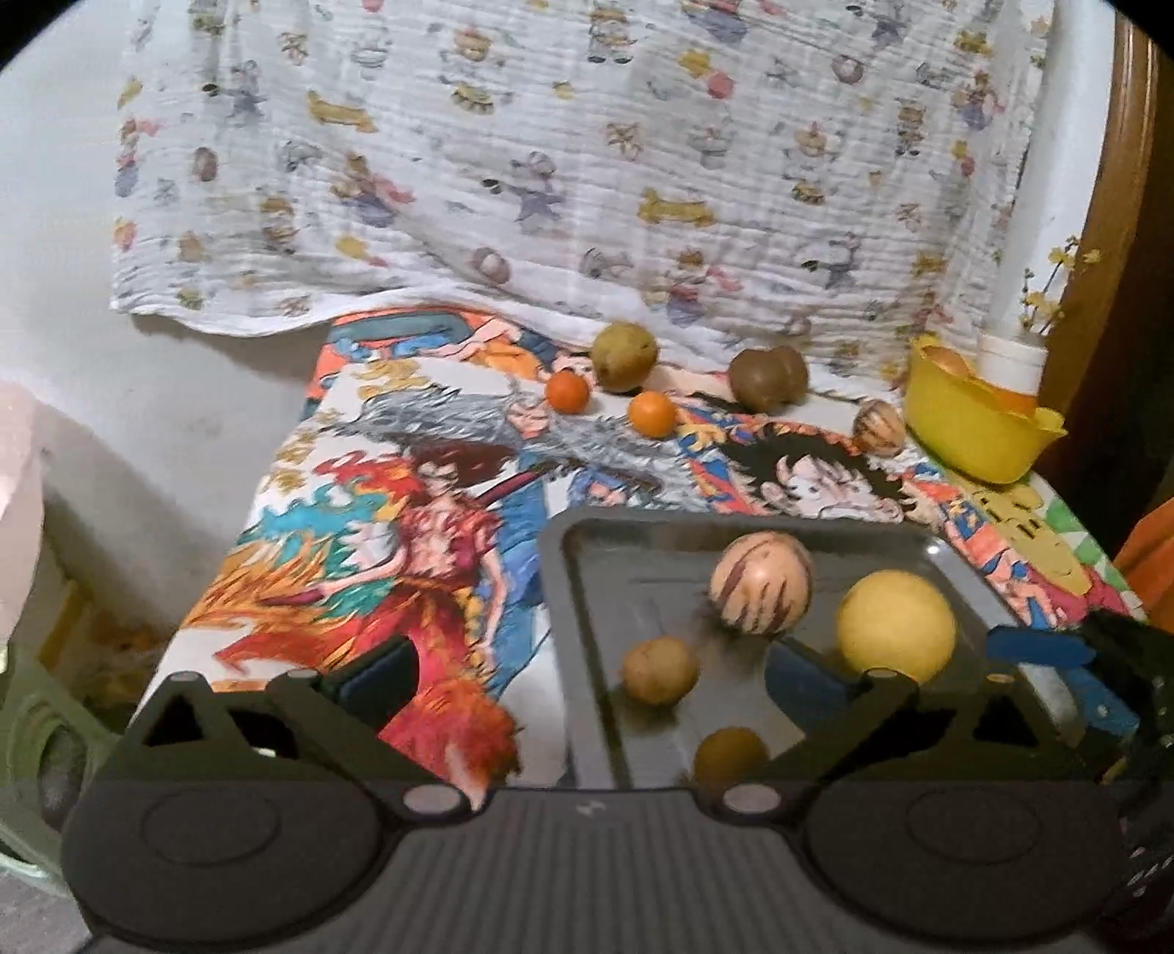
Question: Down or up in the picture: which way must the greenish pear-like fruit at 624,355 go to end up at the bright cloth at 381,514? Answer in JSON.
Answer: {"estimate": "down"}

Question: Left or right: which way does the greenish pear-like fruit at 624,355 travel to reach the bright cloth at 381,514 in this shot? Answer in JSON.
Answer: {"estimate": "left"}

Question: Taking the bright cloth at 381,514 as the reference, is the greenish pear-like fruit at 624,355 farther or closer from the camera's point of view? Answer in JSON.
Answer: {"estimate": "farther"}

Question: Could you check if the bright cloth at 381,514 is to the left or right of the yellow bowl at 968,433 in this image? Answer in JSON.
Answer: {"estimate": "left"}

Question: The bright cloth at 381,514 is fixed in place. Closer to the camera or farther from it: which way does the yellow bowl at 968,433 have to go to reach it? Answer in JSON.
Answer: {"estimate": "closer"}

